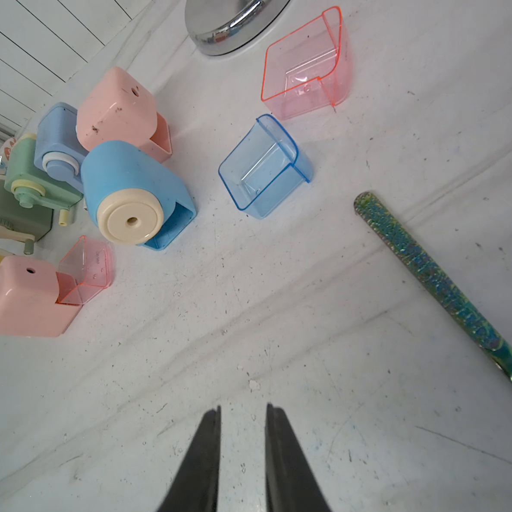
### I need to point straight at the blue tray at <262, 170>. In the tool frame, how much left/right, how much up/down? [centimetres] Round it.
right by 1 centimetre, up by 4 centimetres

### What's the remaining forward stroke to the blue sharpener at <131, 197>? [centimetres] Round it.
~14 centimetres

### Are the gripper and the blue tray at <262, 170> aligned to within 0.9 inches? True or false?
false

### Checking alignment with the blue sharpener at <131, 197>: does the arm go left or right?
left

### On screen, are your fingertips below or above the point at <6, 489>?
above

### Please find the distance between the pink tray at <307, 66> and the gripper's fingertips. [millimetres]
~260 millimetres

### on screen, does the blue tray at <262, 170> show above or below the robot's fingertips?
above

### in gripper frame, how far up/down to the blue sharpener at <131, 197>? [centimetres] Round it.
up by 3 centimetres

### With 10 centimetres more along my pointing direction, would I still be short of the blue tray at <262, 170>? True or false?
true

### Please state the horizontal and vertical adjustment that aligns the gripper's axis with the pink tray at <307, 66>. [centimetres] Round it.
right by 5 centimetres, up by 11 centimetres

